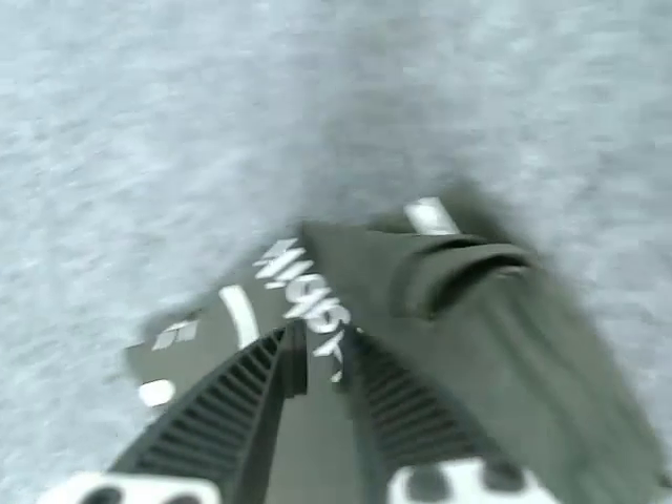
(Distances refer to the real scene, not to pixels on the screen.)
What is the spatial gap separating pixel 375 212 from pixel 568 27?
12.2 centimetres

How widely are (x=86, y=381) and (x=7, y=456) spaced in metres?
0.052

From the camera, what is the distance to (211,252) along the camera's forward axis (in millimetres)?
220

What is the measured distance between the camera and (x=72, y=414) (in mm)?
221

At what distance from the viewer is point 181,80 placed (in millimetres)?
223

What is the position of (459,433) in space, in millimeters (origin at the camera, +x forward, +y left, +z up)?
(87, -23, -33)

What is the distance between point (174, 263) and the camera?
221mm

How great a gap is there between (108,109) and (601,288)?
0.241 meters

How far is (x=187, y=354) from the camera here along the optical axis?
215 mm

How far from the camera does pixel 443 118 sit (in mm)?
218

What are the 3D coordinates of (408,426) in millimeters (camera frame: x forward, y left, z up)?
(90, -14, -33)

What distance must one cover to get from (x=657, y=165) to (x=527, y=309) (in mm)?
91

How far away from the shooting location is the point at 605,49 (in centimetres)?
21.6

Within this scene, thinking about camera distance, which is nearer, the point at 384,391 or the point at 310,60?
the point at 384,391

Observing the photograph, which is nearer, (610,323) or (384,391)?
(384,391)

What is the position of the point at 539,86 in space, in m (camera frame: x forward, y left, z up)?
(0.217, -0.093, 0.076)

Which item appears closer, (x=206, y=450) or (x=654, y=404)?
(x=206, y=450)

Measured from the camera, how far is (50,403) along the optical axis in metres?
0.221

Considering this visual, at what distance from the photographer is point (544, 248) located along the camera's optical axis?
215mm
